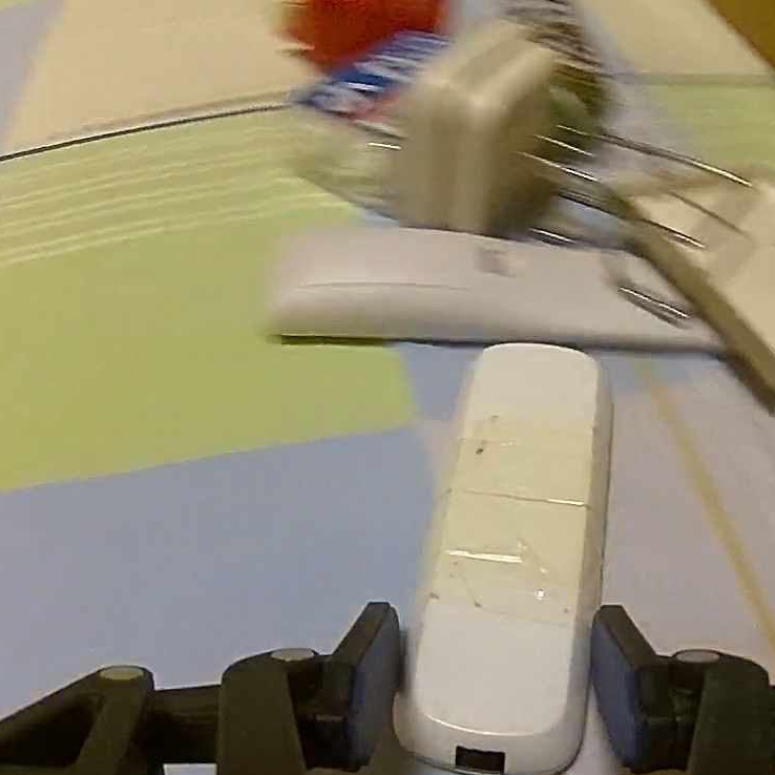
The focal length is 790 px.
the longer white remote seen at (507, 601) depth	15.5 cm
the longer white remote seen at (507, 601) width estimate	3.7 cm
